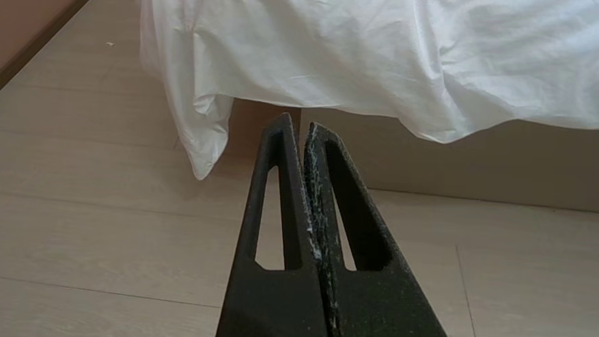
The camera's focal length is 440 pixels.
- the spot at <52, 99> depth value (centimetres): 117.4
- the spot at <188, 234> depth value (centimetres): 88.9
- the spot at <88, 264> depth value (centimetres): 82.2
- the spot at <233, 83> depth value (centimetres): 67.8
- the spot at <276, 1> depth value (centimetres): 57.7
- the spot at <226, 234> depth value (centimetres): 89.8
